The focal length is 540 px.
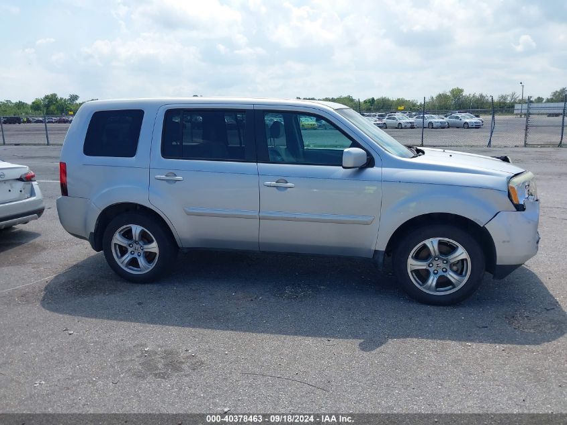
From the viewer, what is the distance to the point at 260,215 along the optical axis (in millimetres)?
5219

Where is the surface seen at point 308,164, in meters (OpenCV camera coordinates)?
(0.24, -0.46, 5.14)

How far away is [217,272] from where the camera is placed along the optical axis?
603cm

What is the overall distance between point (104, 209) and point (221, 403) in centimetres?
290

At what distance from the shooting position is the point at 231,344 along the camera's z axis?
4.28 metres

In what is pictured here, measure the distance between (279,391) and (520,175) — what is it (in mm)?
3110

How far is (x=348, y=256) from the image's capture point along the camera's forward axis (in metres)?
5.18

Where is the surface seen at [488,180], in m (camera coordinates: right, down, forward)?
(1.83, -0.28, 4.81)

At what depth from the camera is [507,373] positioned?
375 cm

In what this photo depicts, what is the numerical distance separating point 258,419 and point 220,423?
24 centimetres

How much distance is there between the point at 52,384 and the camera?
3720 mm

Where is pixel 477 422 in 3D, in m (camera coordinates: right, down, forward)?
(1.16, 1.26, 3.21)

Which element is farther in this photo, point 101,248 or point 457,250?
point 101,248

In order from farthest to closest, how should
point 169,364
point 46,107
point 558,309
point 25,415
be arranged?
point 46,107 → point 558,309 → point 169,364 → point 25,415

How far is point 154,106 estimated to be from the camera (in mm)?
5542

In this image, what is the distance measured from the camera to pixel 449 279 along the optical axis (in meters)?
4.94

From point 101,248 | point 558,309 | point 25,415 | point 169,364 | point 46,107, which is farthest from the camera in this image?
point 46,107

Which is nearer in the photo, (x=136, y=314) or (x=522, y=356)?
(x=522, y=356)

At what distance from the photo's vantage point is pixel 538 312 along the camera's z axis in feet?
15.7

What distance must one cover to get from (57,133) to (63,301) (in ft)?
122

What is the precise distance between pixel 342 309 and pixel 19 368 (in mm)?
2682

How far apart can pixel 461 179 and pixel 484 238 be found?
0.61 meters

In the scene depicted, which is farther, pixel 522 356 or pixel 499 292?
pixel 499 292
